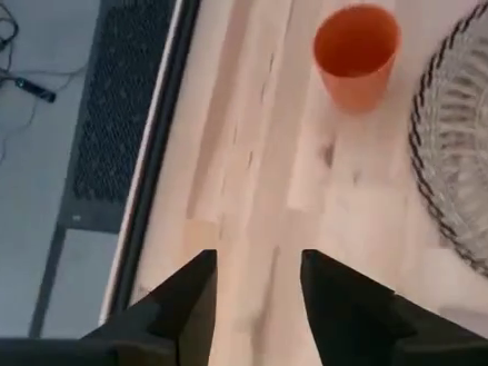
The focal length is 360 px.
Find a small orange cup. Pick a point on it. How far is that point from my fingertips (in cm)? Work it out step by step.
Where the fingertips would meet: pixel (262, 266), depth: about 11.0 cm
Small orange cup: pixel (356, 42), depth: about 37.9 cm
Ahead = object depth - fingertip depth = 37.9 - 11.0 = 26.9 cm
Right of the fingertips: about 12.4 cm
Down from the fingertips: about -18.9 cm
Total distance = sqrt(ahead^2 + right^2 + down^2) = sqrt(26.9^2 + 12.4^2 + (-18.9)^2) = 35.1 cm
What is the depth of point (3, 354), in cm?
3.4
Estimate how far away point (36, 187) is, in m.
1.760
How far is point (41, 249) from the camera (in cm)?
166.7
